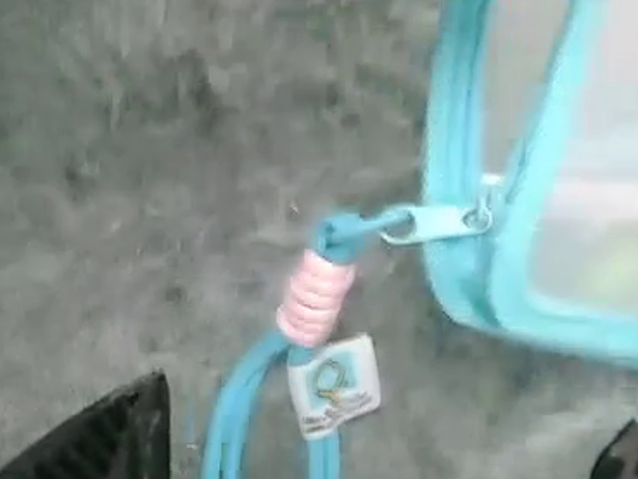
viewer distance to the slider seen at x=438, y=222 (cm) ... 22
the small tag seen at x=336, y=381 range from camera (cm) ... 26
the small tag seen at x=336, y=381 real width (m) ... 0.03
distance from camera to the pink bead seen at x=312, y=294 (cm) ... 23
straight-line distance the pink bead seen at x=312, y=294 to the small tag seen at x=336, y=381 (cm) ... 4
